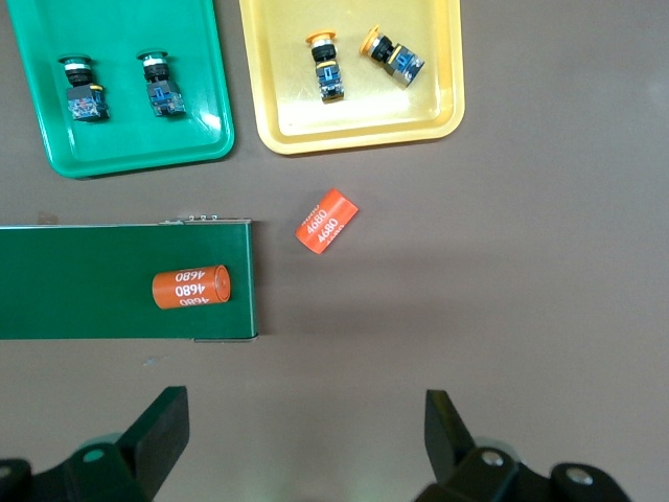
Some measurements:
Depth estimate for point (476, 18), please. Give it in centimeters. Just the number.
50.8

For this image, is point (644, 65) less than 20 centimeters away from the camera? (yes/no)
no

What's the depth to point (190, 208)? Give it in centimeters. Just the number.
56.4

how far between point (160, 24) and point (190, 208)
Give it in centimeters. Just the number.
23.9

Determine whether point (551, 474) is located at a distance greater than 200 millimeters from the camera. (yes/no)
no

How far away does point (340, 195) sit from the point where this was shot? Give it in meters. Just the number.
0.530

